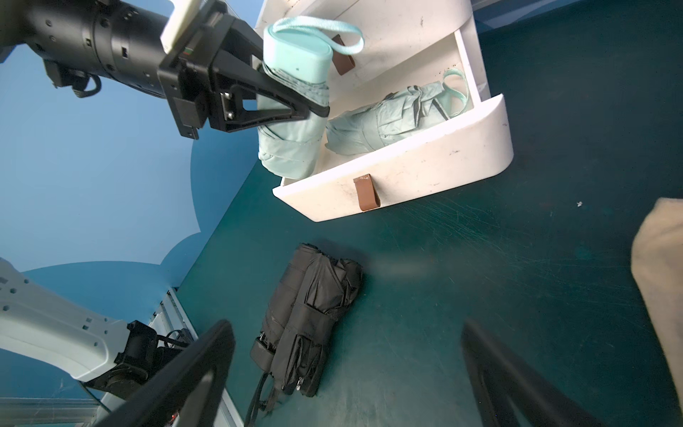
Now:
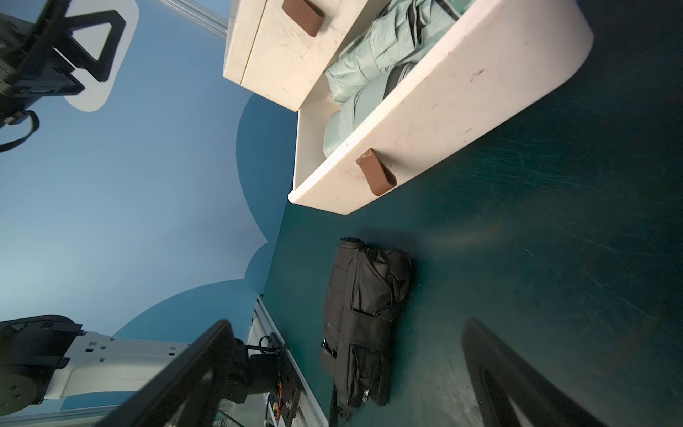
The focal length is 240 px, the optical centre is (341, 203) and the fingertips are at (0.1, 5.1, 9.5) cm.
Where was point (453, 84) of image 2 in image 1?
[440, 153]
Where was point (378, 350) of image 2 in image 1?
[320, 344]
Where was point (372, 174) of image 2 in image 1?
[364, 193]
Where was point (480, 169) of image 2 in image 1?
[428, 215]
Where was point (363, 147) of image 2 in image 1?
[364, 171]
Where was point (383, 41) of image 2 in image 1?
[390, 116]
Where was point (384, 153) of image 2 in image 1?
[376, 181]
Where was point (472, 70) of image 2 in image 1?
[453, 149]
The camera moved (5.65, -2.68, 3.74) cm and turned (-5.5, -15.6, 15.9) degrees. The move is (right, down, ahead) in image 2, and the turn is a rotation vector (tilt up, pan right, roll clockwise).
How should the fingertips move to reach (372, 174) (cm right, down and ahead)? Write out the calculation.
In image 1: (364, 193)
Lens distortion: small
Corrected for the turn = (364, 193) rotated by (5.5, 15.6, -15.9) degrees = (426, 153)
Parallax in x = 426 - 372 = 54 px
Pixels from centre = 426 - 341 = 85 px
Depth = (focal length × move right - pixels from centre × move ahead) / parallax = (240 × 5.65 - 85 × 3.74) / 54 = (1356 - 317.9) / 54 = 1038.1 / 54 = 19.2 cm
Right of the camera ≈ 2.5 cm
Down from the camera ≈ -2.1 cm
Offset = (right, down, depth) - fingertips = (2.5, -2.1, 19.2) - (0.1, 5.1, 9.5) = (2.4, -7.2, 9.7) cm
Between the fingers? no
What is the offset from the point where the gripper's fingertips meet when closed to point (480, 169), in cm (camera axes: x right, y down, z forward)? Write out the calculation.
In image 1: (428, 215)
Lens distortion: small
Corrected for the turn = (428, 215) rotated by (5.5, 15.6, -15.9) degrees = (509, 154)
Parallax in x = 509 - 480 = 29 px
Pixels from centre = 509 - 341 = 168 px
Depth = (focal length × move right - pixels from centre × move ahead) / parallax = (240 × 5.65 - 168 × 3.74) / 29 = (1356 - 628.32) / 29 = 727.68 / 29 = 25.1 cm
Right of the camera ≈ 14.5 cm
Down from the camera ≈ -3.3 cm
Offset = (right, down, depth) - fingertips = (14.5, -3.3, 25.1) - (0.1, 5.1, 9.5) = (14.4, -8.4, 15.6) cm
Between the fingers? no
